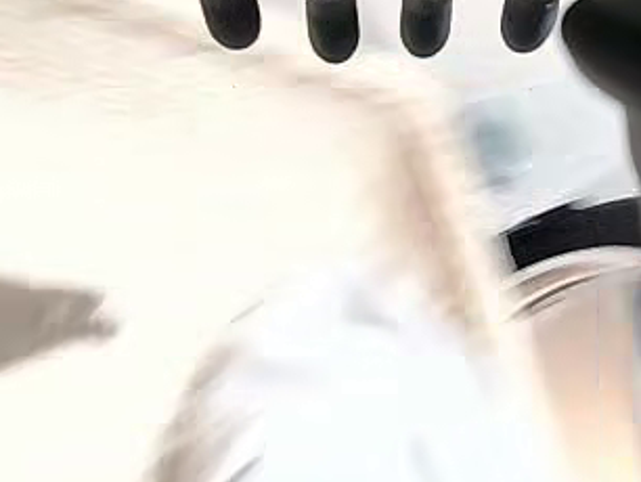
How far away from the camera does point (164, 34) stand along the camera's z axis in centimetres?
26.3

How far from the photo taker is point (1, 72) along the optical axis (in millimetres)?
226

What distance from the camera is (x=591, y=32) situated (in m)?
0.059

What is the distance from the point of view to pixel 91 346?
0.783 feet

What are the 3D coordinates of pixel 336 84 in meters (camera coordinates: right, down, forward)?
(0.008, -0.075, 0.313)

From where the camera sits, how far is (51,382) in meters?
0.229

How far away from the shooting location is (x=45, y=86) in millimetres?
235

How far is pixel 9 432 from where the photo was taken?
0.721 ft

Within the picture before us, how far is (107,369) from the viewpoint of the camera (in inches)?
9.50

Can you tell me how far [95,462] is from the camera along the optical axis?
0.235 meters
